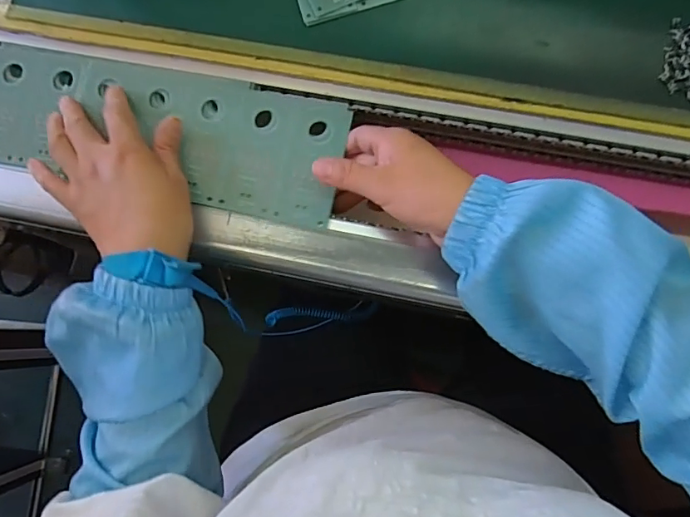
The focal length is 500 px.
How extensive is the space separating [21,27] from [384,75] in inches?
12.82

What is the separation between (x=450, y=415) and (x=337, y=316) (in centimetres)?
17.9

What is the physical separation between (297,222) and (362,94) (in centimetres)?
12.4

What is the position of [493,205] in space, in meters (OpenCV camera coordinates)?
(0.090, -0.032, 0.310)

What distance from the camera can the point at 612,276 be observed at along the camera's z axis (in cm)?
28.6

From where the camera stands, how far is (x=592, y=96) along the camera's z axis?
1.337 ft

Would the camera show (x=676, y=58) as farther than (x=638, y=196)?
No

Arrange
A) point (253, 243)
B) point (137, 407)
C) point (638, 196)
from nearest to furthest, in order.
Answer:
1. point (137, 407)
2. point (253, 243)
3. point (638, 196)

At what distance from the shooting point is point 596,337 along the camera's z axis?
31.1 centimetres

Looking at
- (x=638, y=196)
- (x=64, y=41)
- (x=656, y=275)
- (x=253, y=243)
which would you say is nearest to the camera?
(x=656, y=275)

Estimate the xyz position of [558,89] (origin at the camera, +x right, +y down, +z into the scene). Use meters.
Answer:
(0.171, -0.136, 0.411)

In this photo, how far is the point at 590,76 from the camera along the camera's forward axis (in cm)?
41.5

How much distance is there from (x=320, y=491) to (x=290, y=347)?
0.347 meters

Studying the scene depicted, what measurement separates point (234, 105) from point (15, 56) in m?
0.203

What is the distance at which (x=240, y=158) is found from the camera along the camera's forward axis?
1.308ft

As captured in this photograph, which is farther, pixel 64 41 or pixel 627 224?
pixel 64 41

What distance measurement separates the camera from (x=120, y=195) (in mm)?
338

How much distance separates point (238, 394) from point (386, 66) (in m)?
0.412

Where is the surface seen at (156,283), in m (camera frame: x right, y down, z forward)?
(-0.126, 0.017, 0.323)

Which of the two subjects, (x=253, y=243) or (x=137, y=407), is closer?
(x=137, y=407)

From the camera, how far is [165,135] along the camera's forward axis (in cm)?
37.6

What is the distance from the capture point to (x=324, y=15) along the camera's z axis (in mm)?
421

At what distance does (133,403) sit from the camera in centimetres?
33.2
